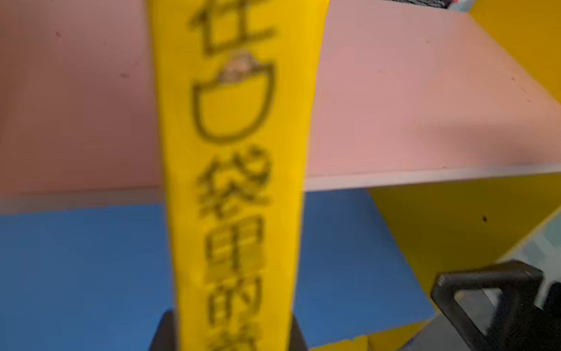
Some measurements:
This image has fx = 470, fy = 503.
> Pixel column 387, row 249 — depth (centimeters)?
65.2 centimeters
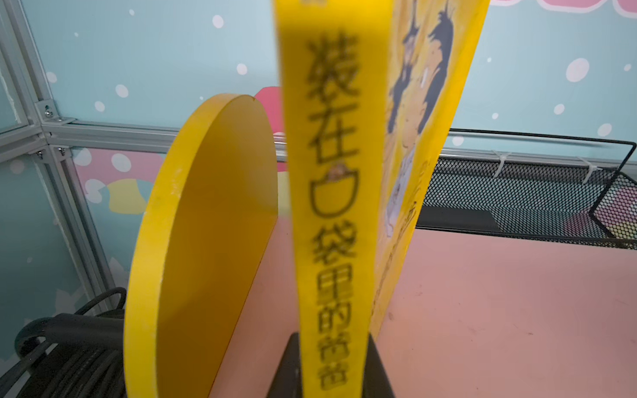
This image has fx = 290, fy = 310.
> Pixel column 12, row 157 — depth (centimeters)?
41.8 centimeters
